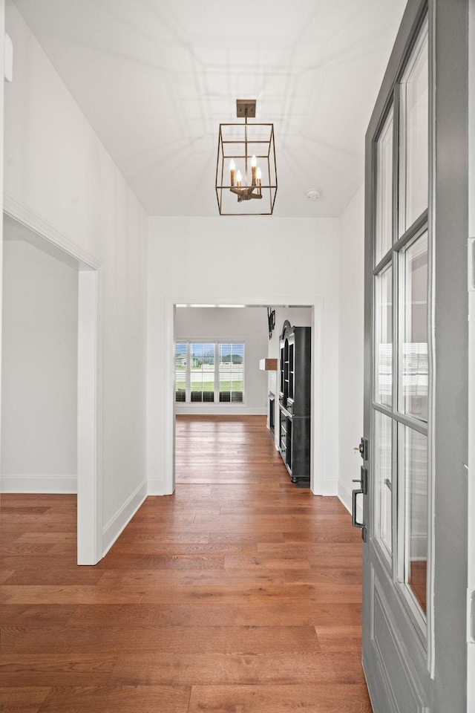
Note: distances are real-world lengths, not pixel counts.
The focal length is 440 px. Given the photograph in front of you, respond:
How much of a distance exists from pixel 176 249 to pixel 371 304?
318cm

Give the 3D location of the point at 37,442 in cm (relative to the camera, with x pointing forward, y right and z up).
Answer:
(446, -203, -87)

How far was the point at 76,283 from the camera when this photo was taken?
4.48 meters

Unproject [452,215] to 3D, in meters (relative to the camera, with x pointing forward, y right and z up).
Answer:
(0.86, 0.42, 0.28)

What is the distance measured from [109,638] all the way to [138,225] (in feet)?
10.8

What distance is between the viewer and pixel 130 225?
3.82 m

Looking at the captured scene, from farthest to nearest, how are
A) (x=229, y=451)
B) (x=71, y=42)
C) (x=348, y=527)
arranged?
(x=229, y=451) → (x=348, y=527) → (x=71, y=42)

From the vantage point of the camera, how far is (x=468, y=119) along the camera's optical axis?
2.59 feet

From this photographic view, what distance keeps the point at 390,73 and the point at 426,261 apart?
29.0 inches

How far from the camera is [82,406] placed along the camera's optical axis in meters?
2.92

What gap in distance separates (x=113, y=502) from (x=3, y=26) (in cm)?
305

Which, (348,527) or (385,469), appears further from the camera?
(348,527)

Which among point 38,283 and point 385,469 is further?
point 38,283

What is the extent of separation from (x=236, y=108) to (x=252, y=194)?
0.59 meters

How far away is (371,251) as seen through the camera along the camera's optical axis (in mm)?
1688

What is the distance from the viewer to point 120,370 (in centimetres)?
353

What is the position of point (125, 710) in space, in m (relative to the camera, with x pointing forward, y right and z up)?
(1.69, -0.43, -1.37)

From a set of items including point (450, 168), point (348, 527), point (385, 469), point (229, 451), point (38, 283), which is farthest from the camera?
point (229, 451)

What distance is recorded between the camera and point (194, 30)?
1993mm

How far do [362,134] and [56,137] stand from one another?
6.20ft

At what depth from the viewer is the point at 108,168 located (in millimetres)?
3197

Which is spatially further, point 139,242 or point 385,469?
point 139,242

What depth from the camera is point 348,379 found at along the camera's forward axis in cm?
409
